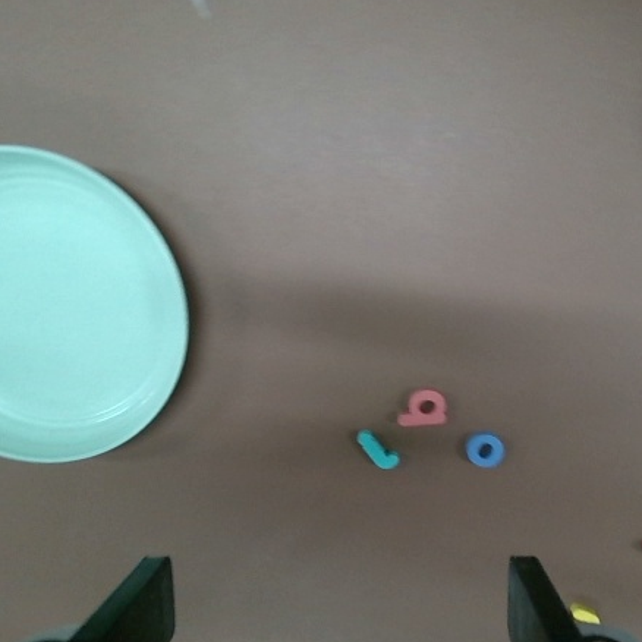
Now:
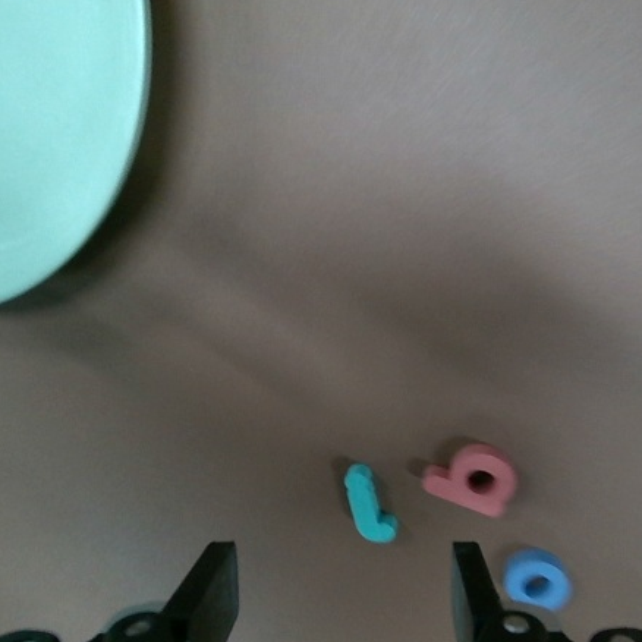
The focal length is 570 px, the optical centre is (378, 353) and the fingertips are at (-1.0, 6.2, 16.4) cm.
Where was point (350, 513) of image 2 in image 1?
[369, 458]
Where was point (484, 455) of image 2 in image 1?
[421, 392]
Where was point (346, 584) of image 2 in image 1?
[386, 502]
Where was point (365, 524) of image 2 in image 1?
[380, 460]
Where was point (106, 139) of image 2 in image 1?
[169, 309]
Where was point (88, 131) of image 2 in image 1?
[157, 310]
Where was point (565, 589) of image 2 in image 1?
[500, 446]
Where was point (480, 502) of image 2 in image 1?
[432, 418]
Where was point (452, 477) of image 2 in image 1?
[411, 411]
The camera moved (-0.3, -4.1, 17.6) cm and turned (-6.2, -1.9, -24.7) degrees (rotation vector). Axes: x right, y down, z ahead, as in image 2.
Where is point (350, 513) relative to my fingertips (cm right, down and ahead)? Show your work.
Match in image 1: (369, 458)
Lens distortion: small
Without the rotation = (369, 458) rotated by (6.2, 1.9, 24.7) degrees = (358, 388)
Shift in y = 388 - 513 = -125 px
Pixels from centre = 388 - 353 = 35 px
Depth = (focal length × move down - pixels from centre × move ahead) / shift = (570 × (-4.1) - 35 × 17.6) / (-125) = (-2337 - 616) / (-125) = -2953 / (-125) = 23.6 cm
Right of the camera = (x - centre x) × depth / focal length = (350 - 378) × 23.6 / 570 = -1.2 cm
Down from the camera = (y - centre y) × depth / focal length = (513 - 353) × 23.6 / 570 = 6.6 cm
From the fingertips = (right, down, depth) - fingertips = (-1.2, 6.6, 23.6) - (-1.0, 6.2, 16.4) = (-0.2, 0.4, 7.2) cm
Would the fingertips close on that exact spot? no
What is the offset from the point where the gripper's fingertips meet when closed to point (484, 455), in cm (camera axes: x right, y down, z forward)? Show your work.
Match in image 1: (421, 392)
Lens distortion: small
Without the rotation = (421, 392) rotated by (6.2, 1.9, 24.7) degrees = (432, 351)
Shift in y = 351 - 455 = -104 px
Pixels from centre = 351 - 353 = -2 px
Depth = (focal length × move down - pixels from centre × move ahead) / shift = (570 × (-4.1) - (-2) × 17.6) / (-104) = (-2337 - (-35.2)) / (-104) = -2301.8 / (-104) = 22.1 cm
Right of the camera = (x - centre x) × depth / focal length = (484 - 378) × 22.1 / 570 = 4.1 cm
Down from the camera = (y - centre y) × depth / focal length = (455 - 353) × 22.1 / 570 = 4.0 cm
From the fingertips = (right, down, depth) - fingertips = (4.1, 4.0, 22.1) - (-1.0, 6.2, 16.4) = (5.1, -2.2, 5.7) cm
Would the fingertips close on that exact spot? no
